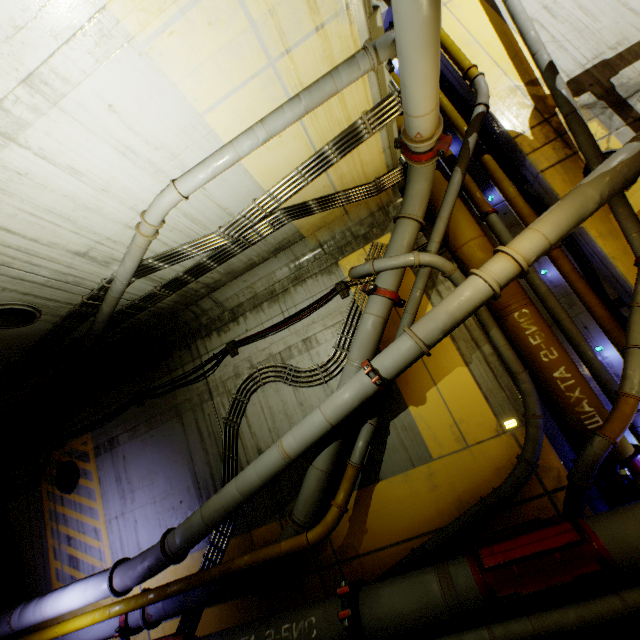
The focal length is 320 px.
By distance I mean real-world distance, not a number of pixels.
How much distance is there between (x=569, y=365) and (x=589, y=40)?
656cm

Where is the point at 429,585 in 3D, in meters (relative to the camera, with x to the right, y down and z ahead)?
(1.57, 3.81, 4.59)

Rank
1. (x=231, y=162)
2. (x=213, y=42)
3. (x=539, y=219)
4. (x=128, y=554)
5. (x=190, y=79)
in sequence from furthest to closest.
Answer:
(x=128, y=554) > (x=539, y=219) > (x=231, y=162) > (x=190, y=79) > (x=213, y=42)

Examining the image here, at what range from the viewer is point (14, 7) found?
8.55ft

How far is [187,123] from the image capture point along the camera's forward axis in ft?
13.0

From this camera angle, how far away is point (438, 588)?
452cm

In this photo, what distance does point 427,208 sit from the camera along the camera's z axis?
22.2 feet

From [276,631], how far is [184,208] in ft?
22.8

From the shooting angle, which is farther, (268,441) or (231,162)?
(268,441)

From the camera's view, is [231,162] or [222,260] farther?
[222,260]

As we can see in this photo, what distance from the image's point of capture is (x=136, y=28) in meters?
3.00

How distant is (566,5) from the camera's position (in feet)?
22.0

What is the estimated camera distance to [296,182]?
540 centimetres

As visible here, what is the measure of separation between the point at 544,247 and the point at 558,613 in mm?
4757

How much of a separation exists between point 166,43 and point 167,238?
9.68ft

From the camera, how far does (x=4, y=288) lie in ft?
16.9

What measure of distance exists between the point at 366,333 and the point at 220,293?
3.90 m

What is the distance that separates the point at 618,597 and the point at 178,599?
706cm

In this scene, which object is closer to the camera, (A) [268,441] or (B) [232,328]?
(A) [268,441]

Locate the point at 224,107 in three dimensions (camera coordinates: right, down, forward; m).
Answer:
(-1.18, -2.63, 3.96)

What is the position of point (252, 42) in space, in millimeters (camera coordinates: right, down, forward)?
(-731, -3005, 3465)

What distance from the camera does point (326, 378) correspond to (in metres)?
6.78

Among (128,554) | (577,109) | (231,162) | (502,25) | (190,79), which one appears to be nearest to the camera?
(190,79)
